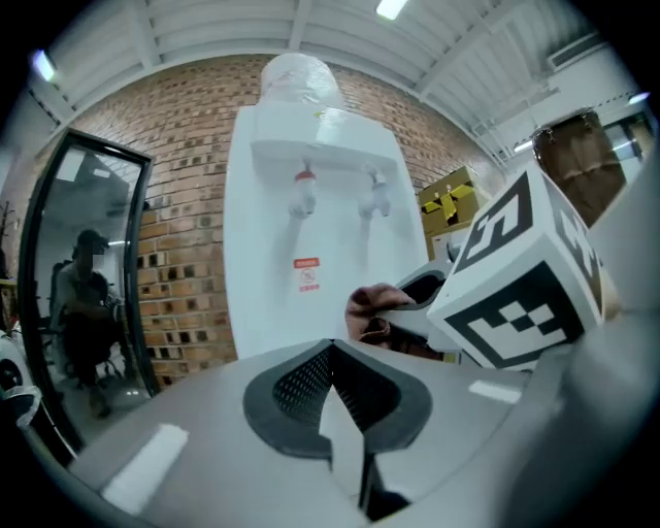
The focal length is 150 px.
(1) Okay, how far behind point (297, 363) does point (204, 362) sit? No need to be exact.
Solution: ~360 mm
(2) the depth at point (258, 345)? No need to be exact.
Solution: ~147 mm
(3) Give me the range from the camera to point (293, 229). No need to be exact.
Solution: ~199 mm
